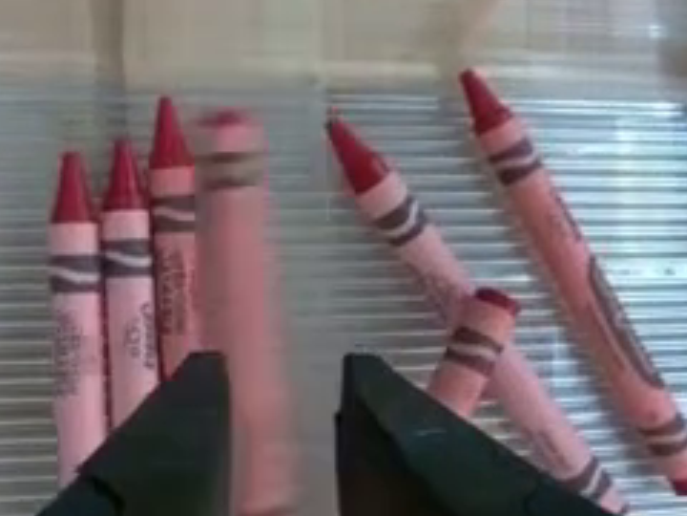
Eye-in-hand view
[INFO] real distance the spot at pixel (x=93, y=50) to the blurred red crayon at (x=247, y=230): 4.3cm
[INFO] the spot at pixel (x=41, y=136) to the spot at pixel (x=52, y=365) dist: 4.1cm
[INFO] the spot at pixel (x=648, y=262) compared to the spot at pixel (x=52, y=365), nearer: the spot at pixel (x=52, y=365)
[INFO] line length the spot at pixel (x=241, y=491) to the spot at pixel (x=634, y=242): 9.2cm
[INFO] distance camera to the blurred red crayon at (x=247, y=230): 17.1cm
[INFO] sensor-to-spot at pixel (x=93, y=50) distance: 16.4cm
[INFO] front-most of the spot at pixel (x=41, y=136), the spot at pixel (x=634, y=242): the spot at pixel (x=41, y=136)
[INFO] sensor-to-spot at pixel (x=528, y=182) distance: 18.5cm
